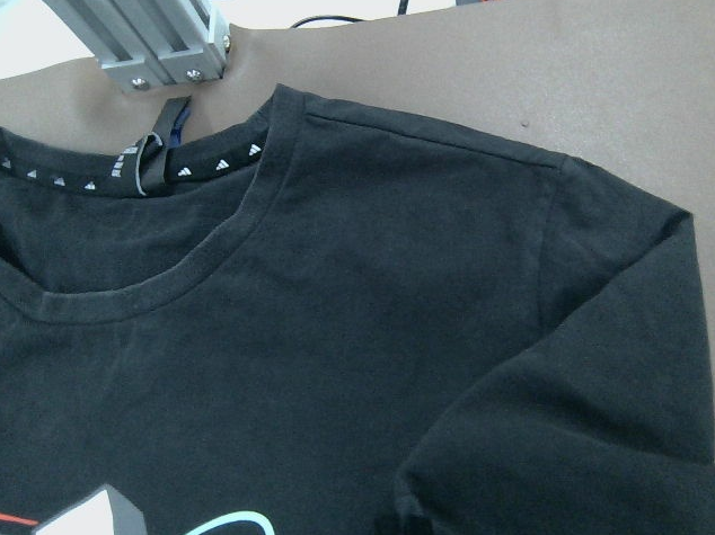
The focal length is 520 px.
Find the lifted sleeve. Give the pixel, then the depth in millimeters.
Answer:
[559, 425], 193 millimeters

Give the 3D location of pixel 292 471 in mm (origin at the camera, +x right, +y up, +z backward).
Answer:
(-27, -85, -218)

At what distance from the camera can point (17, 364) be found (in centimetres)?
25.6

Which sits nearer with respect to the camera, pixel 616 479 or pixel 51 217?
pixel 616 479

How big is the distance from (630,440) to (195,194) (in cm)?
22.2

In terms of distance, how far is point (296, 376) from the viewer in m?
0.230

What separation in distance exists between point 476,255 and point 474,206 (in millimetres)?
24

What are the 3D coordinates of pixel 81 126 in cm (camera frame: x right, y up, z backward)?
(-15.9, 8.1, -29.9)

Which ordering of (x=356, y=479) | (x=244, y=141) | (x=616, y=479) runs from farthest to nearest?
(x=244, y=141)
(x=356, y=479)
(x=616, y=479)

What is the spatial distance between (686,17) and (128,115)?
29.8 cm

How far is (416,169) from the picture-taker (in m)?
0.251

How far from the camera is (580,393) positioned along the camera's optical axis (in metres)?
0.194

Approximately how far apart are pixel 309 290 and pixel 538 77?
15.6 cm

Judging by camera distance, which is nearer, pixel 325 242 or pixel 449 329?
pixel 449 329

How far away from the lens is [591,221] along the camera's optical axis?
226 millimetres

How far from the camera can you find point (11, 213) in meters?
0.286

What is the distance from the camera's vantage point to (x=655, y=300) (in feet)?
0.671

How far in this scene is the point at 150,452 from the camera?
23.2cm
